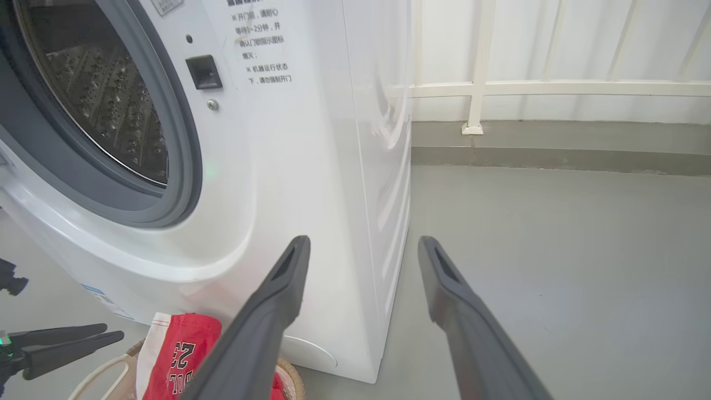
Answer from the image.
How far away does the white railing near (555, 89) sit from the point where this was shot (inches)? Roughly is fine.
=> roughly 30 in
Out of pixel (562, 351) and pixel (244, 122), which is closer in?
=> pixel (244, 122)
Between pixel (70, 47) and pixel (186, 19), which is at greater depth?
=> pixel (70, 47)
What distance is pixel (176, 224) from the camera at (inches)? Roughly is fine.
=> roughly 12 in
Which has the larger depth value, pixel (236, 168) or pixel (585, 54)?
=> pixel (585, 54)
